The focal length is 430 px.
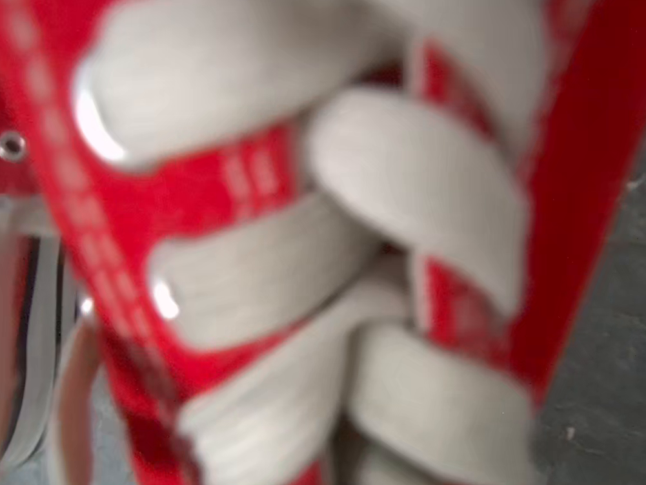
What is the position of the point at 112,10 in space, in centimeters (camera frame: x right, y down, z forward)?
(-2.0, -2.1, 4.7)

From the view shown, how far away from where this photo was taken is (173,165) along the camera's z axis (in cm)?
4.8

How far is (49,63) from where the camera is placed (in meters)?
0.05

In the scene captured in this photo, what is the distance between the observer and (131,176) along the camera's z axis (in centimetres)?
5.0

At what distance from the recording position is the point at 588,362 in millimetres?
125

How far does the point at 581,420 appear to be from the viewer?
0.12m

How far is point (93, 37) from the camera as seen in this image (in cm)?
4.7

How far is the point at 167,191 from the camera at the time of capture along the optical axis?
4.9 cm

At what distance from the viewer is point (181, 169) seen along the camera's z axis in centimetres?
4.8

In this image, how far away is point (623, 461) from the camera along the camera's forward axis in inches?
4.69
